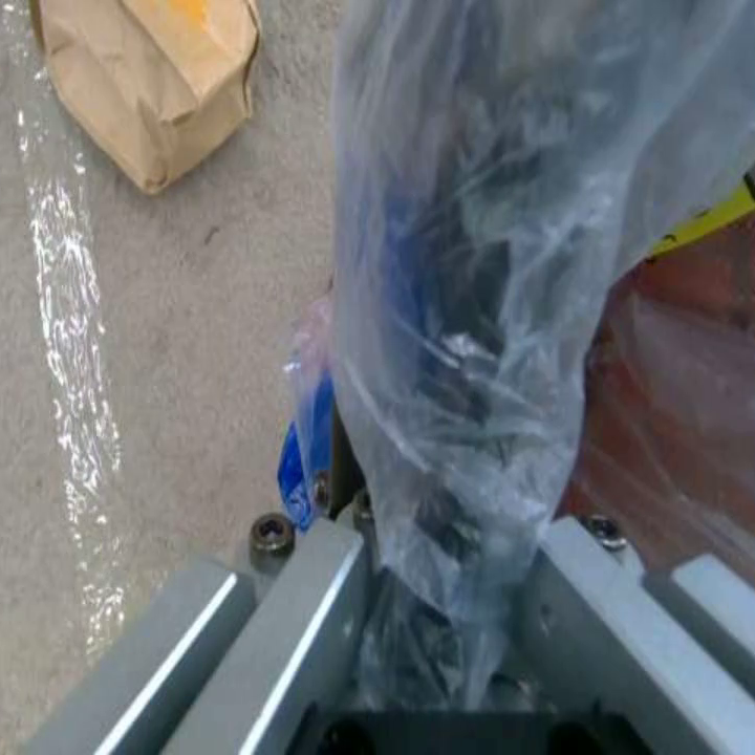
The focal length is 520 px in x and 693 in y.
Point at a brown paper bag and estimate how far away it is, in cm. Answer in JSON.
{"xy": [150, 74], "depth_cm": 33.1}
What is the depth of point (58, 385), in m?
0.382
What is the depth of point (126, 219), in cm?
39.1
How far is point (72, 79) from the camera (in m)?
0.360
